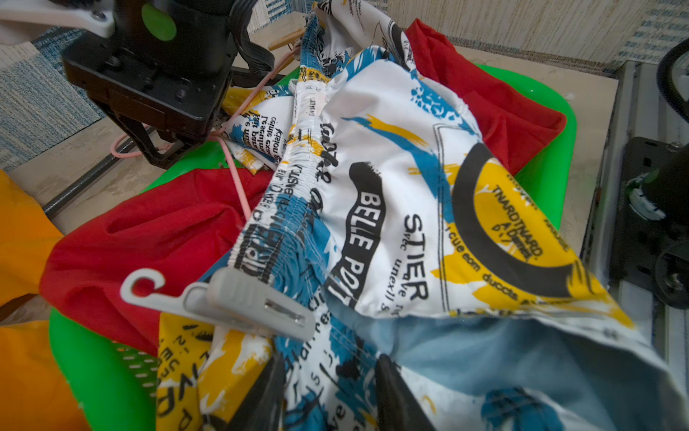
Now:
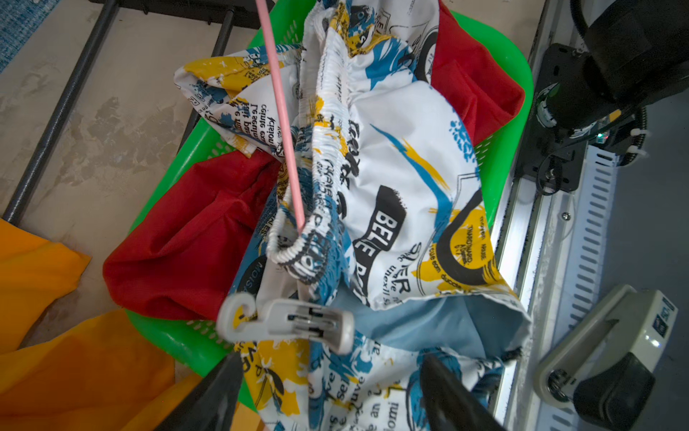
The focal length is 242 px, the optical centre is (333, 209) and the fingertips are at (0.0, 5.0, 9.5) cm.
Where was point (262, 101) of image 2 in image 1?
[273, 114]
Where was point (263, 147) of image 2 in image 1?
[269, 164]
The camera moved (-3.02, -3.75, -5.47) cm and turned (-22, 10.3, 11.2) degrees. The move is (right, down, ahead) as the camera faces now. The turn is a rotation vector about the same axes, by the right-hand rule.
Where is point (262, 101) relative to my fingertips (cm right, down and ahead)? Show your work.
Match in image 1: (273, 114)
Lens distortion: small
With the camera's turn undone = (273, 114) rotated by (22, -10.3, -11.2) degrees = (163, -9)
Disparity in y = -9 - 101 = -110 px
Pixels from centre = -9 - 209 = -218 px
Depth = (focal length × move down - pixels from centre × move ahead) / disparity = (242 × (-3.75) - (-218) × (-5.47)) / (-110) = (-907.5 - 1192.46) / (-110) = -2099.96 / (-110) = 19.1 cm
Right of the camera ≈ -5.6 cm
Down from the camera ≈ -8.0 cm
Offset = (right, down, depth) - fingertips = (-5.6, -8.0, 19.1) - (0.0, 5.0, 9.5) = (-5.6, -13.0, 9.6) cm
Would the fingertips close on that exact spot? no
